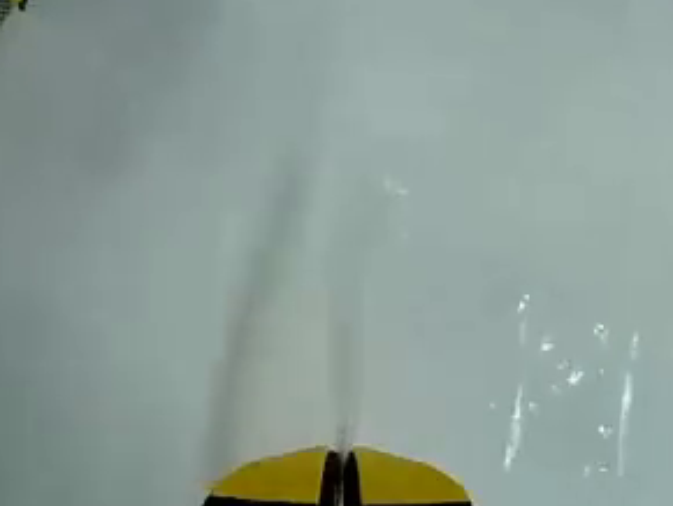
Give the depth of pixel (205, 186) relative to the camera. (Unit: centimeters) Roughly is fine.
21
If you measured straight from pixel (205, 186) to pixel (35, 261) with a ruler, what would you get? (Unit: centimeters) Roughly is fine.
8
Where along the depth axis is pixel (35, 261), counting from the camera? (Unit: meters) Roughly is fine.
0.17
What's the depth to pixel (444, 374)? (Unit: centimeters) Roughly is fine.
21
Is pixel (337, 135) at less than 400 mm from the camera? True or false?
true
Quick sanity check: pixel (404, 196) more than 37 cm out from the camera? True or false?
false
